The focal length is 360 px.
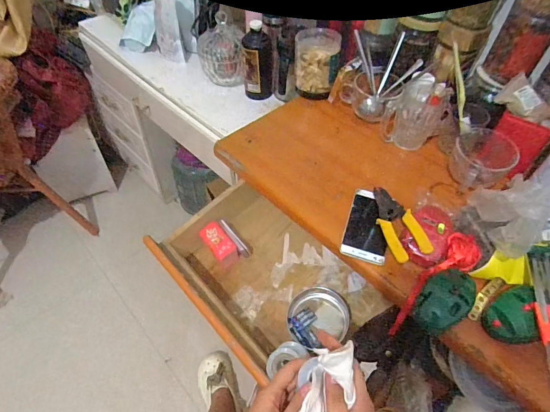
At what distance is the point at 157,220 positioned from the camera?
1.50 metres

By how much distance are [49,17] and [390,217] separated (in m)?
1.40

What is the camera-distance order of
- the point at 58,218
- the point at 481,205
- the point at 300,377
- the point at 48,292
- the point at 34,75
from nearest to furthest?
the point at 300,377
the point at 481,205
the point at 34,75
the point at 48,292
the point at 58,218

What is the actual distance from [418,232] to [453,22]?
40.3cm

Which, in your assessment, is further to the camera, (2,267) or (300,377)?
(2,267)

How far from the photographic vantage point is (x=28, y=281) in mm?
1345

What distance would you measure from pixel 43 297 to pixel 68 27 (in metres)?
1.00

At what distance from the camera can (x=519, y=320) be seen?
472 millimetres

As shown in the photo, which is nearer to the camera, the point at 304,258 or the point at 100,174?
the point at 304,258

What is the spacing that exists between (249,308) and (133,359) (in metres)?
0.73

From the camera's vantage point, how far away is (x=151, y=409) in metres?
1.17

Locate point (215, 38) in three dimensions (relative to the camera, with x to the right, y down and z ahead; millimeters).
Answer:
(-144, -403, 867)

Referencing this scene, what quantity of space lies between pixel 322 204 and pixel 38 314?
1201 millimetres

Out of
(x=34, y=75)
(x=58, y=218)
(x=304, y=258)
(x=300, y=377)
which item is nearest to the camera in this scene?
(x=300, y=377)

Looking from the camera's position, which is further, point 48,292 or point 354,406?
point 48,292

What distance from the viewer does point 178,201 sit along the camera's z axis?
1556 millimetres

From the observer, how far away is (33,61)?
1.15m

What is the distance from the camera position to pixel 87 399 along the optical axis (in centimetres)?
116.6

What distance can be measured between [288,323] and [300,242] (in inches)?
6.71

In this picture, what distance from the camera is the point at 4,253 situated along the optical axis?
1375 millimetres

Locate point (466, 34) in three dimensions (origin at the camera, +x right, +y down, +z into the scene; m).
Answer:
(0.346, -0.311, 0.653)

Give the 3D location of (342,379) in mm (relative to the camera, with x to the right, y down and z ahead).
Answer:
(64, 164, 342)

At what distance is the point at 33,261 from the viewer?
4.573 feet
